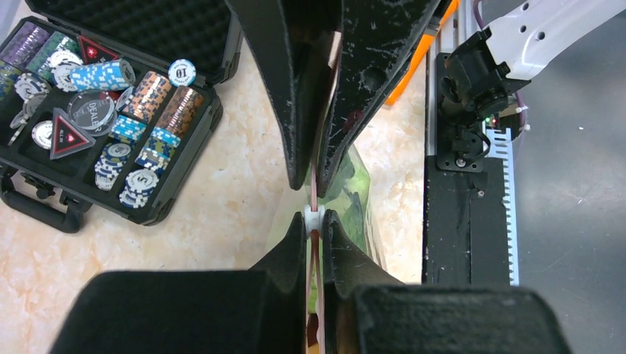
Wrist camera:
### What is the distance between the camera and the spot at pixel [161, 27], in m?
0.460

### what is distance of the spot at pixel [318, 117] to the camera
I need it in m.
0.143

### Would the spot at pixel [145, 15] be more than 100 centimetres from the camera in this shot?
no

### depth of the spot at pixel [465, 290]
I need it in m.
0.033

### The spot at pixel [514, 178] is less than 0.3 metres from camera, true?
no

